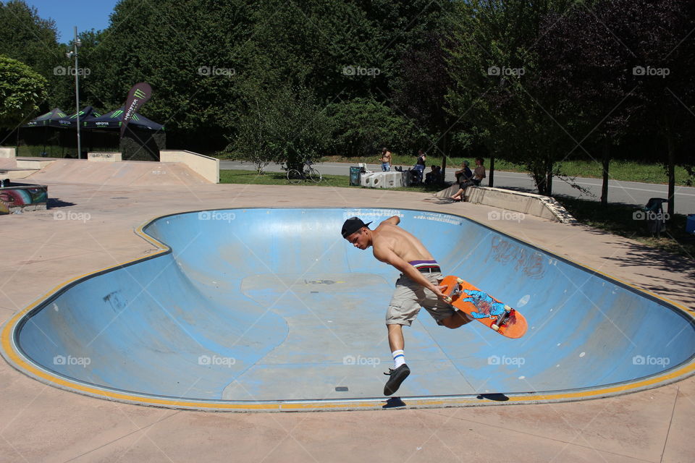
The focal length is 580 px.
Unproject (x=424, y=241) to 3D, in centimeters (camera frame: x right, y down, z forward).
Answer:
(200, 25, 1499)

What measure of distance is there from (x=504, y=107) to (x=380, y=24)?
30.7 metres

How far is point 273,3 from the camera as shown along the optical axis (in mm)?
52938

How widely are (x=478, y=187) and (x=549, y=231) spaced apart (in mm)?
5978

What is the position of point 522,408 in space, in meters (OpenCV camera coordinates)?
(1.45, 1.47, 4.78)

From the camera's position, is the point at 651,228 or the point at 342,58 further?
the point at 342,58

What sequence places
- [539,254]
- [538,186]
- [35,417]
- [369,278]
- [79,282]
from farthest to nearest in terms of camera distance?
[538,186], [369,278], [539,254], [79,282], [35,417]

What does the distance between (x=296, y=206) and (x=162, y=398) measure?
40.8ft

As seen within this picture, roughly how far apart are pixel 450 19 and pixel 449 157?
20601 millimetres

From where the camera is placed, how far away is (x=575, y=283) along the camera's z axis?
9.25 m

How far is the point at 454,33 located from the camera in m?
21.4

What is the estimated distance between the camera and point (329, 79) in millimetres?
47812

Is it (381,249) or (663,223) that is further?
(663,223)

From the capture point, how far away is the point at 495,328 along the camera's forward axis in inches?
219

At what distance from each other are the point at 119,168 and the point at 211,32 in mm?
24767

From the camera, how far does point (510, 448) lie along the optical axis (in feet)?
13.3

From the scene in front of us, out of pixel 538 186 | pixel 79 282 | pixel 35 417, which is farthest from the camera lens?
pixel 538 186

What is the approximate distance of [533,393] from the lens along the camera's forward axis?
5094 mm

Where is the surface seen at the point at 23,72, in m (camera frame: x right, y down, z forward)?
(-8.95, -4.39, 15.94)

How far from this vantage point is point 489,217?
16016mm

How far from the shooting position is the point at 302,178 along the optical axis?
86.6ft

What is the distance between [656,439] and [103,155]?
30.4 metres

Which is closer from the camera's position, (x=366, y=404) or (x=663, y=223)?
(x=366, y=404)
